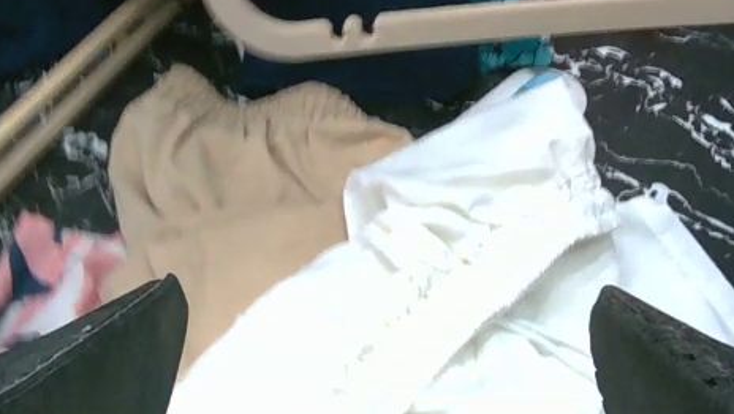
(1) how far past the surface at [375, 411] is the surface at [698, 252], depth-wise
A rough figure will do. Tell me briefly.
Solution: Estimated 10 centimetres.
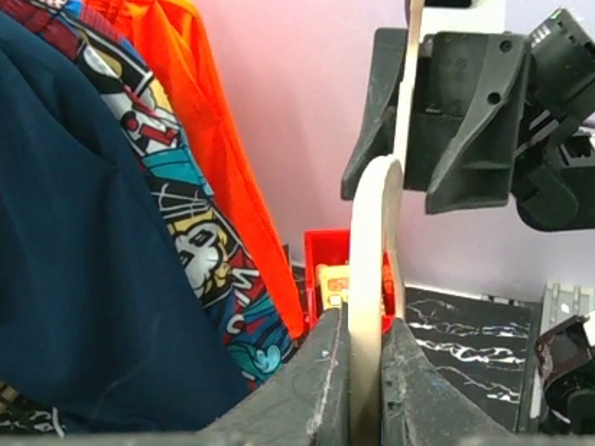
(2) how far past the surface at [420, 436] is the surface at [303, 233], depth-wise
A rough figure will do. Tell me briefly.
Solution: Estimated 91 centimetres.
